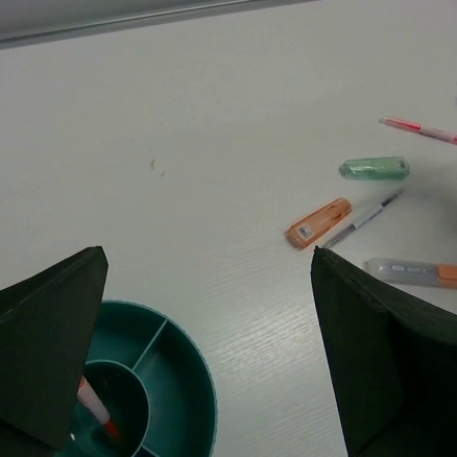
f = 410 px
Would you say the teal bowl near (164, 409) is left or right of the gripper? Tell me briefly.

My answer: left.

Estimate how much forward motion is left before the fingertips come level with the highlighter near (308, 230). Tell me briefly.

7.1 inches ahead.

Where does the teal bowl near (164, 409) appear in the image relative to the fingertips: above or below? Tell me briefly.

The teal bowl near (164, 409) appears below the fingertips in the image.

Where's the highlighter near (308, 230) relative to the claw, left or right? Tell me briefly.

Right, no doubt.

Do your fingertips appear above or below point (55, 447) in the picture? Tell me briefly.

The fingertips appear above point (55, 447) in the picture.

